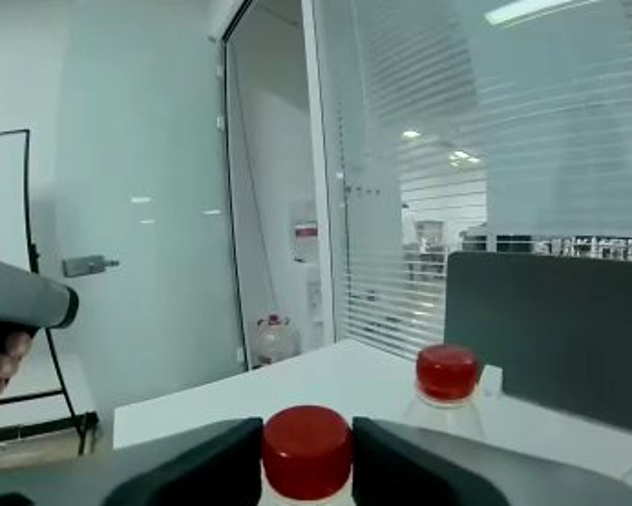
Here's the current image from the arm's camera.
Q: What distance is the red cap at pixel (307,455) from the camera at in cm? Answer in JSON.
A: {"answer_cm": 8.7}
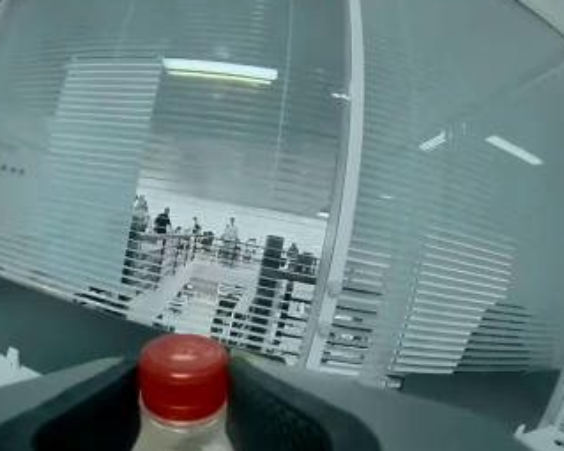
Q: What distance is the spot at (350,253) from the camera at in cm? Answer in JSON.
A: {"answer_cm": 64.0}
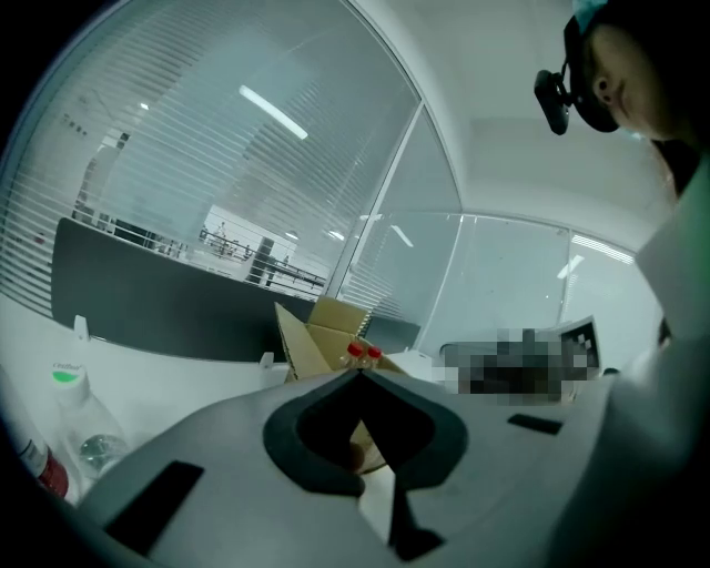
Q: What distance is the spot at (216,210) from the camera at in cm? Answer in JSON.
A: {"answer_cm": 34.3}
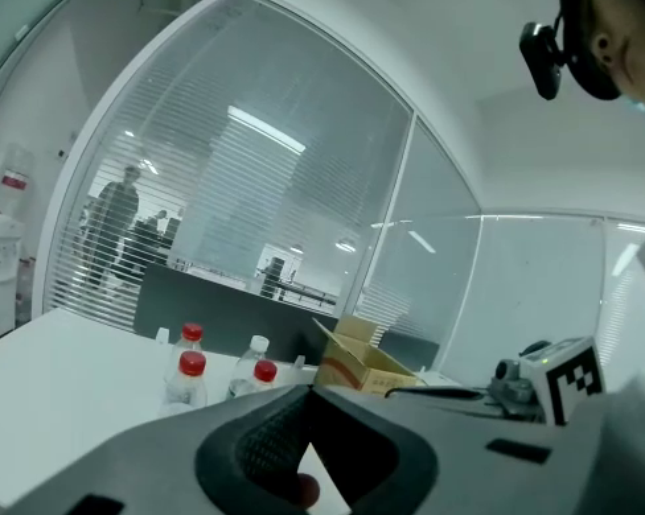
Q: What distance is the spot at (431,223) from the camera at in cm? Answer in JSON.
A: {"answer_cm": 126.0}
